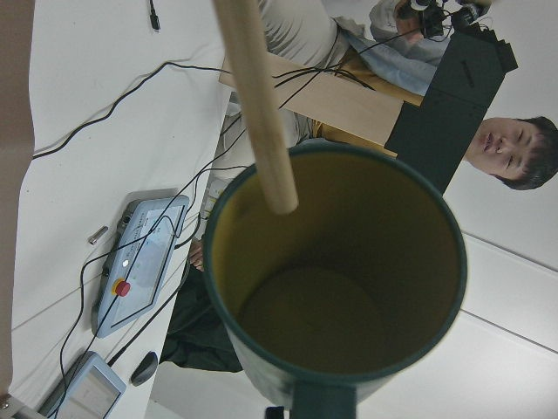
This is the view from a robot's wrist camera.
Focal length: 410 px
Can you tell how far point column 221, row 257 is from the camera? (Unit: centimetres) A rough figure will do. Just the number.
13

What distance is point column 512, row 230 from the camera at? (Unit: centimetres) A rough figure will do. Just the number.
206

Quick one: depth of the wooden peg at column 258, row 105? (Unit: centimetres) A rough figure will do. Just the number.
10

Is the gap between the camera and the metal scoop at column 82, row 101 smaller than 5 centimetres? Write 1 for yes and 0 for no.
Not in view

